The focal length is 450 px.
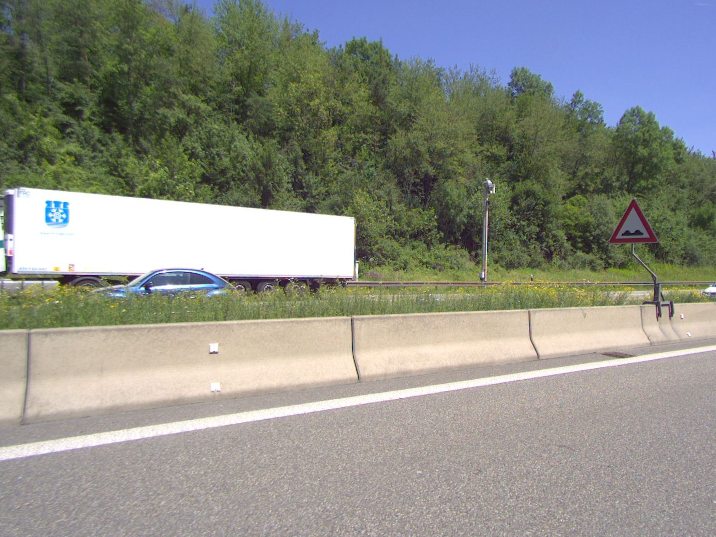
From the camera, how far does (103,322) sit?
530 centimetres

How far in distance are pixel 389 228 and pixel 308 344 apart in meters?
35.1

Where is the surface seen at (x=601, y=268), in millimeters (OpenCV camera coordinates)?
(29604, -18, 53433)

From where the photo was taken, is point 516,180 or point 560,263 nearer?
point 560,263

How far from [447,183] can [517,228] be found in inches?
431

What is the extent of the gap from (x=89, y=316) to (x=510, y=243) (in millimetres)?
46571

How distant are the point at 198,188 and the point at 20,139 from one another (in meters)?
11.5

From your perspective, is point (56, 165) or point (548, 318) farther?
point (56, 165)

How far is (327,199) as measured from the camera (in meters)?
38.7

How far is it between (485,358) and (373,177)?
122 feet

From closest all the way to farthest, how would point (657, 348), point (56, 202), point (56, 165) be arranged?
1. point (657, 348)
2. point (56, 202)
3. point (56, 165)

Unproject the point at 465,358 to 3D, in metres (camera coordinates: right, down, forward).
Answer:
(1.67, 1.32, 6.84)

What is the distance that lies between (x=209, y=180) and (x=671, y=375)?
33.9 meters

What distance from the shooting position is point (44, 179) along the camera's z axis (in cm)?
2872

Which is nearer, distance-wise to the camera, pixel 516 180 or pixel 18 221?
pixel 18 221

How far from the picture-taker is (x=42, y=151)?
1186 inches

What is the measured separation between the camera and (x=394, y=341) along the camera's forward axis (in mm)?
6391

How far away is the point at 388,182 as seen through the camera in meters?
40.6

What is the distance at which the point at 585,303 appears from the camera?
8.52 meters

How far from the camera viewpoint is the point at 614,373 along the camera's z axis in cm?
653

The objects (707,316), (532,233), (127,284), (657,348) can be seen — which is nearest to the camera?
(127,284)

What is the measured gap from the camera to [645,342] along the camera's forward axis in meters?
9.29

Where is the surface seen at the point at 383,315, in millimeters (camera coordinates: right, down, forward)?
(374, 637, 6345)
